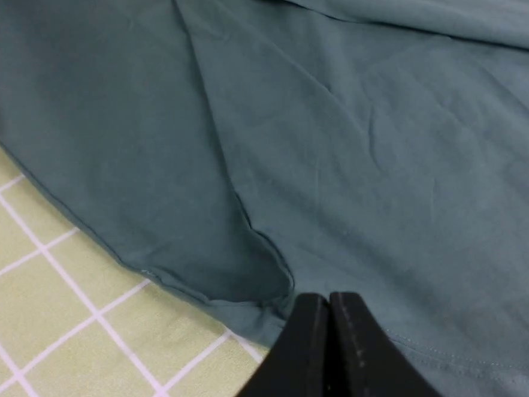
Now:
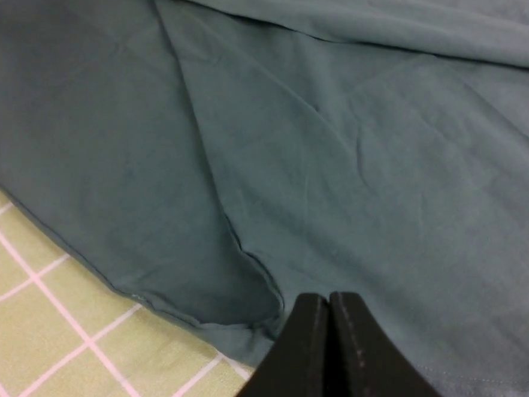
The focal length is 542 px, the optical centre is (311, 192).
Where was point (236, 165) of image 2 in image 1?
[247, 143]
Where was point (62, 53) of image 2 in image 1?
[72, 26]
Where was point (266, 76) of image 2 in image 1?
[278, 54]
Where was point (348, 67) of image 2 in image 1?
[362, 47]
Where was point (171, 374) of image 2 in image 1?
[178, 349]
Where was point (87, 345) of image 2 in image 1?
[95, 318]
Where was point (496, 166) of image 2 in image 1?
[511, 150]
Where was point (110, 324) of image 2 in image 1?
[119, 298]
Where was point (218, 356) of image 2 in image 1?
[226, 333]
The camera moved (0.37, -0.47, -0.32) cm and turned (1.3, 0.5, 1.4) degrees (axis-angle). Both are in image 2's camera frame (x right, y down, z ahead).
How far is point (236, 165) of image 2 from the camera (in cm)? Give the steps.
Match in image 1: (247, 143)
Lens distortion: small
With the camera's turn undone = (247, 143) rotated by (-1.3, -0.5, -1.4) degrees = (241, 157)
Parallax in y = 157 - 165 = -8 px, too small to triangulate
Depth by eye ≈ 32.3 cm
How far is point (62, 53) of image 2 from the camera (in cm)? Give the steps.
Match in image 1: (72, 26)
Lens distortion: small
With the camera's turn undone = (72, 26) rotated by (-1.3, -0.5, -1.4) degrees = (64, 45)
Parallax in y = 45 - 53 = -8 px, too small to triangulate
Depth by eye ≈ 37.6 cm
